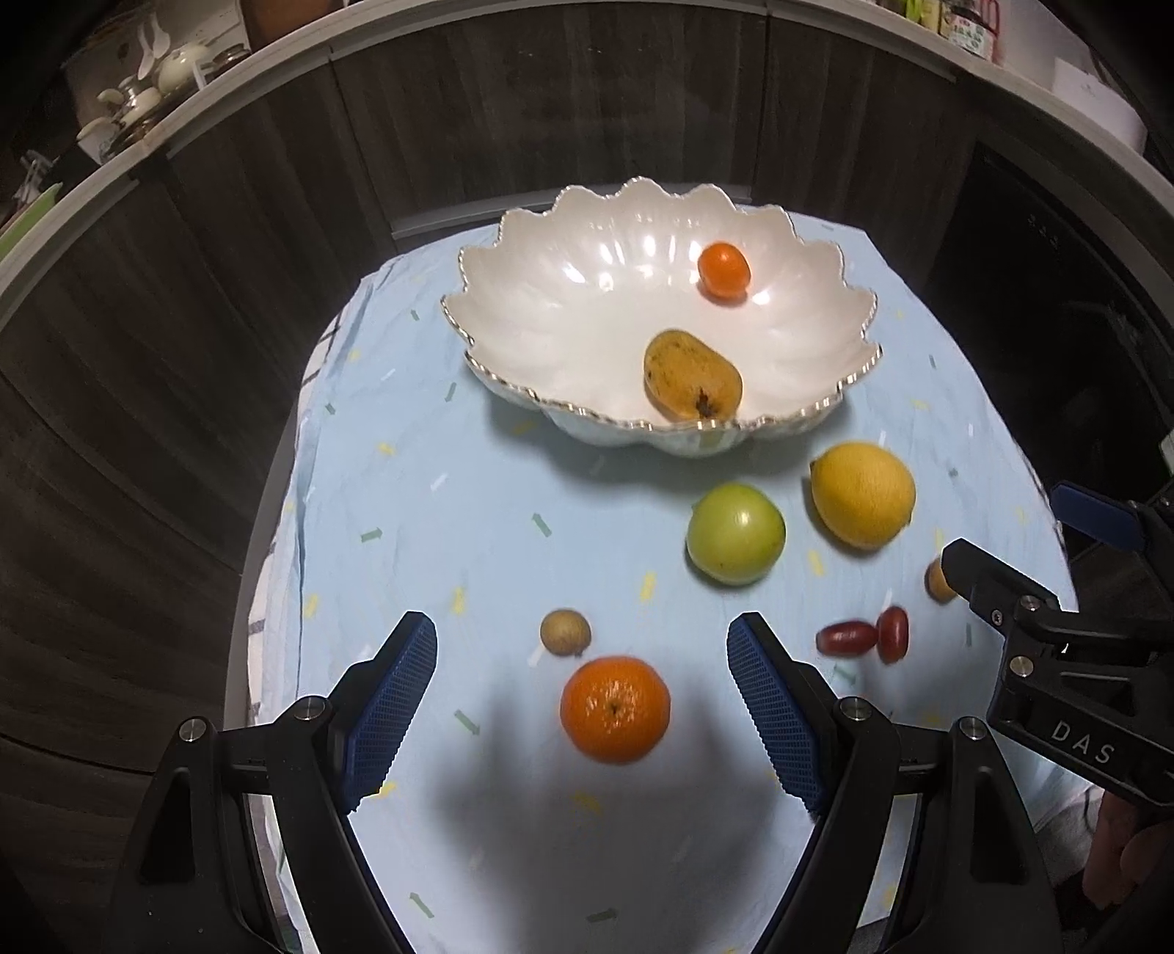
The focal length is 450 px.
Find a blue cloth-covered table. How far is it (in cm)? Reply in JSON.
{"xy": [412, 514], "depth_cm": 25.4}
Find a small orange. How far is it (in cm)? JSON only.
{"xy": [723, 270], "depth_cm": 29.6}
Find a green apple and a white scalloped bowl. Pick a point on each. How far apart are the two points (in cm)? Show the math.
Green apple: pixel (736, 534), depth ≈ 19.4 cm
White scalloped bowl: pixel (588, 309), depth ≈ 32.9 cm
Offset in the image plane ≈ 17.5 cm
Depth offset = 32.9 − 19.4 = 13.5 cm
Straight-line distance = √(offset in the image plane² + depth offset²) = √(17.5² + 13.5²) = 22.1 cm
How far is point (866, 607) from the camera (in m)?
0.207
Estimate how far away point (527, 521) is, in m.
0.249
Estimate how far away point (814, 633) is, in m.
0.204
